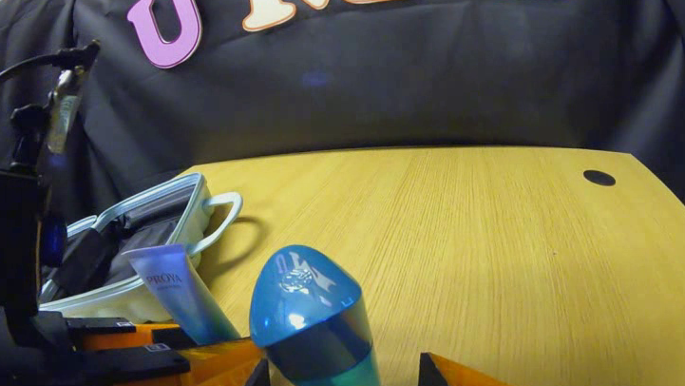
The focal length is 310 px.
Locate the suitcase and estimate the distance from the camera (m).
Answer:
(151, 216), 0.478 m

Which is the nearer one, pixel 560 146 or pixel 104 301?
pixel 104 301

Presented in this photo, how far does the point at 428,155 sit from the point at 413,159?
0.033 meters

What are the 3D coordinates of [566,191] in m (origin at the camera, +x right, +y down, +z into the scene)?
(0.318, -0.016, 0.355)

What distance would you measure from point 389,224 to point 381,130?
1.038 ft

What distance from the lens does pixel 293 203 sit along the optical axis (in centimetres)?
48.0

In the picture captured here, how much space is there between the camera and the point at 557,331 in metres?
0.178

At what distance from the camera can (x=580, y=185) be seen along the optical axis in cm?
35.9

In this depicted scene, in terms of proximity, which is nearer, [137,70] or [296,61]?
[296,61]

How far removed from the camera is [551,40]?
405 mm

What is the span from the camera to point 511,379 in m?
0.154

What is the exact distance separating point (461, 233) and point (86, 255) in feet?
1.752

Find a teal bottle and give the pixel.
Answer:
[314,330]

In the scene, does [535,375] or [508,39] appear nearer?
[535,375]

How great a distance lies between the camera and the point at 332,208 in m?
0.440

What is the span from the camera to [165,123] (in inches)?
31.17

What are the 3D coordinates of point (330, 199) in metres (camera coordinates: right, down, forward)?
(-0.019, 0.010, 0.468)

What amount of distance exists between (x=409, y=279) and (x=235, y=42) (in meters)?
0.667

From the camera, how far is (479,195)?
393 millimetres
